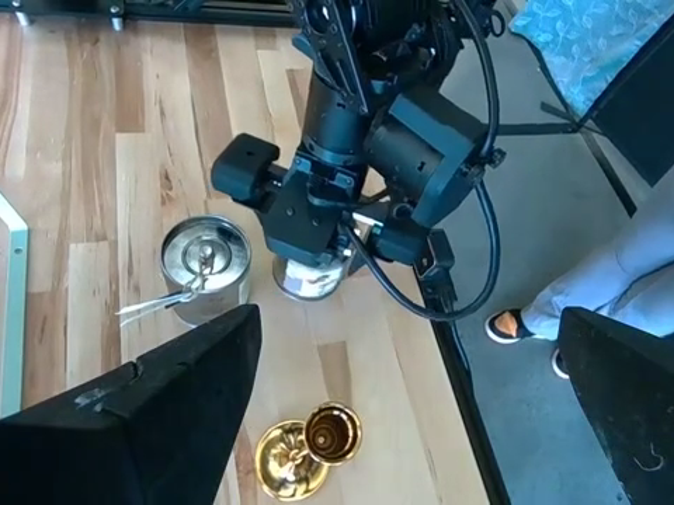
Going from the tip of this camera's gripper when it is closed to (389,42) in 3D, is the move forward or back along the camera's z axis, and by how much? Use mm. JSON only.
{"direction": "forward", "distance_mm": 166}

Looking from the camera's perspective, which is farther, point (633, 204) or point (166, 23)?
point (633, 204)

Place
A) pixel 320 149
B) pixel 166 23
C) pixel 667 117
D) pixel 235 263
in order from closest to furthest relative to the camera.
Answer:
pixel 320 149
pixel 235 263
pixel 166 23
pixel 667 117

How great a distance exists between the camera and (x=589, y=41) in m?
2.162

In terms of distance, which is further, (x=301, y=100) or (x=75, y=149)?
(x=301, y=100)

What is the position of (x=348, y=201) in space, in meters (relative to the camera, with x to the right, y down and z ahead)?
(0.010, -0.039, 0.346)

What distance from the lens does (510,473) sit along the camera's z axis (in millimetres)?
1307

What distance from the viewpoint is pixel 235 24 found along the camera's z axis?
68.6 centimetres

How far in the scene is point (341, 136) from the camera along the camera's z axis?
0.316 metres

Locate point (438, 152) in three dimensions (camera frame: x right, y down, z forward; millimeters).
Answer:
(61, -60, 268)

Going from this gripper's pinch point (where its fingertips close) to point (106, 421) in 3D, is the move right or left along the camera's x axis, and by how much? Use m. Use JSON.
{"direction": "left", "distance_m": 0.048}

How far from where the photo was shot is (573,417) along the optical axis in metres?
1.429

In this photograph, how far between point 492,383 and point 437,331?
1.054 meters

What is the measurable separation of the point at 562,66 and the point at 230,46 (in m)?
2.215

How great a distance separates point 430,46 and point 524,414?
139.6 cm

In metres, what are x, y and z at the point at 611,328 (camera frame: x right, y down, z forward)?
(0.055, 0.015, 0.086)

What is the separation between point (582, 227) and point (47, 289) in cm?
192.5

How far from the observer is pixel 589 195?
195.9 cm

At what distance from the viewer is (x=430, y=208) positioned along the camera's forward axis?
0.281m

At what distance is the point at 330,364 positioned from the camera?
1.545ft

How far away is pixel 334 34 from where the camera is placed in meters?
0.252

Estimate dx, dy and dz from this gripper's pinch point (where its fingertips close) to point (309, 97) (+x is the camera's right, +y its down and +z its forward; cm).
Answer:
(-3.7, -12.8, 21.2)

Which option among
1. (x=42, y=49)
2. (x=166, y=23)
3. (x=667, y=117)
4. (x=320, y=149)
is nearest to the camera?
(x=320, y=149)

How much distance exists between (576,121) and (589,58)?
311 millimetres

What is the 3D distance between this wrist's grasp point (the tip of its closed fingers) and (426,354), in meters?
0.407

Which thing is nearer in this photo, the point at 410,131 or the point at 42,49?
the point at 410,131

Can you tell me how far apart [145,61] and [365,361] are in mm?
484
